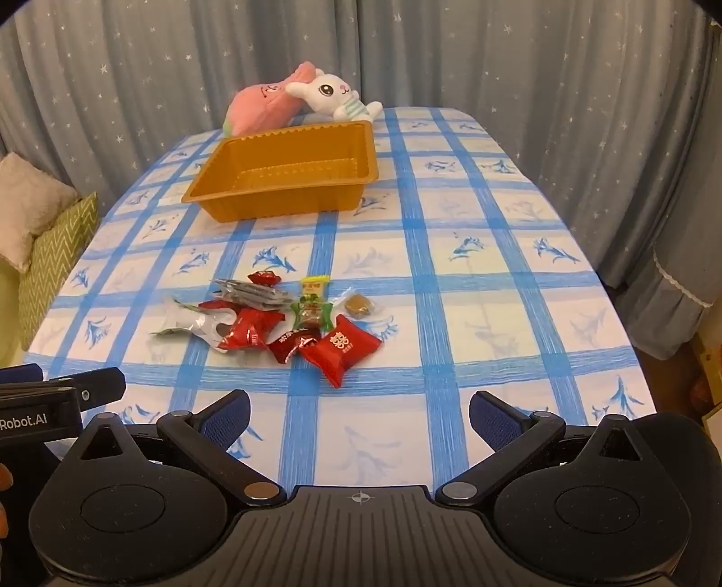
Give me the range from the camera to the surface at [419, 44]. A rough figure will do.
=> Estimated at 67 centimeters.
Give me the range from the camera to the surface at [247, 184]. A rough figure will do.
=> Estimated at 52 centimeters.
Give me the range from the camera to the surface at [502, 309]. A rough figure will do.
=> Estimated at 32 centimeters.
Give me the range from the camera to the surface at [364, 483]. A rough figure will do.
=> Estimated at 23 centimeters.
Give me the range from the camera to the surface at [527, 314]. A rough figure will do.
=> Estimated at 32 centimeters.
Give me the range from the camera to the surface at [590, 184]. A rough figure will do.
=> Estimated at 93 centimeters.
